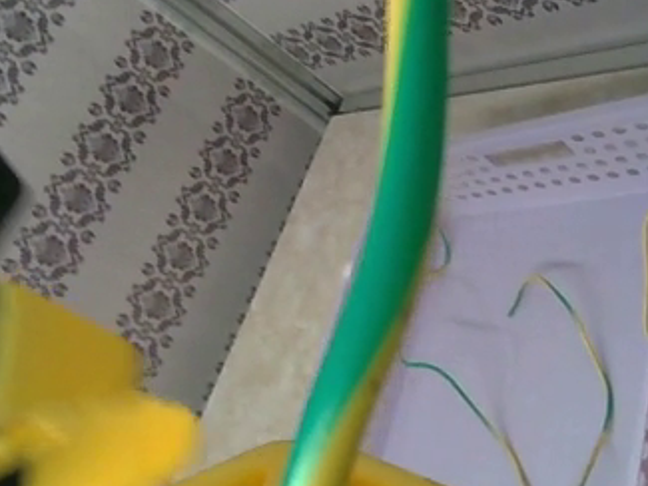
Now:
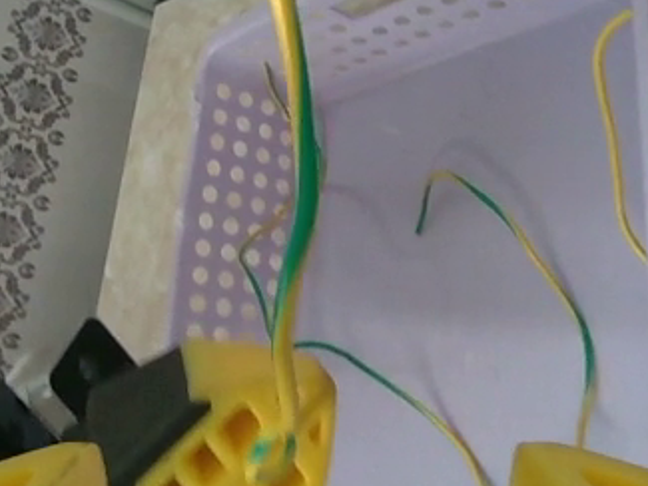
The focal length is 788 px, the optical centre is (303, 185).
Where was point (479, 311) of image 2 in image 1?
[542, 372]
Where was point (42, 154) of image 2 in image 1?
[222, 206]
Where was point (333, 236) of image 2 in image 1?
[447, 307]
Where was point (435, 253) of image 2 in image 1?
[519, 331]
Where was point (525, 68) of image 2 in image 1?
[604, 222]
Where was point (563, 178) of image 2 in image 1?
[615, 296]
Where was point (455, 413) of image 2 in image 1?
[513, 436]
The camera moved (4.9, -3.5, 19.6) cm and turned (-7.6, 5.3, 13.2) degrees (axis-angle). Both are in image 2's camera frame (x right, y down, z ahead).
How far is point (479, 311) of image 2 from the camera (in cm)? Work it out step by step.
In image 1: (542, 372)
Lens distortion: small
Corrected for the turn = (542, 372) rotated by (7.6, -5.3, -13.2) degrees = (484, 214)
Shift in y = 214 - 311 = -97 px
Pixels from centre = 214 - 185 = 29 px
Depth = (focal length · move down - pixels from centre · move ahead) / shift = (788 · (-3.5) - 29 · 19.6) / (-97) = (-2758 - 568.4) / (-97) = -3326.4 / (-97) = 34.3 cm
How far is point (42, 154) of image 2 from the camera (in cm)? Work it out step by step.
In image 1: (222, 206)
Lens distortion: small
Corrected for the turn = (222, 206) rotated by (7.6, -5.3, -13.2) degrees = (142, 128)
Shift in x = 142 - 42 = 100 px
Pixels from centre = 142 - 303 = -161 px
Depth = (focal length · move right - pixels from centre · move ahead) / shift = (788 · 4.9 - (-161) · 19.6) / 100 = (3861.2 - (-3155.6)) / 100 = 7016.8 / 100 = 70.2 cm
